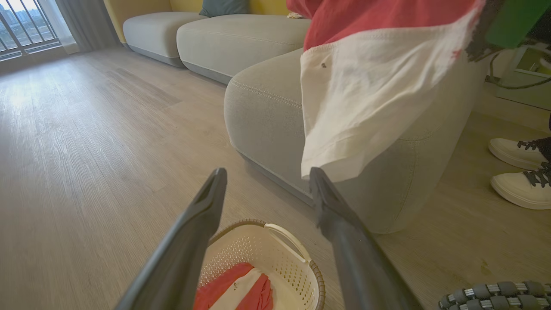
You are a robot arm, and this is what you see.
distance from camera to the spot at (246, 185)? Tell me briefly.
Looks like 73 centimeters.

Can you tell how far the spot at (100, 88) is from the camera? Tell me briefly.
Approximately 152 centimeters.

How far off is the spot at (78, 64) from whoever took this picture? Tell me briefly.
The camera is 213 centimeters from the spot at (78, 64).

need distance the spot at (78, 64) to the spot at (114, 45)
Tell me briefly.
roughly 79 centimeters

Who's closer to the camera, the spot at (125, 52) or the spot at (44, 274)? Tell me briefly.
The spot at (44, 274).

Where along the depth axis is the spot at (114, 45), counting from the camera? Tell me briefly.
Around 274 centimeters.

Depth estimate for the spot at (147, 109), please. Tell me briefly.
I'd estimate 121 centimeters.

Determine the distance from the spot at (44, 274) to the spot at (125, 52). Tell me briefly.
About 262 centimeters.

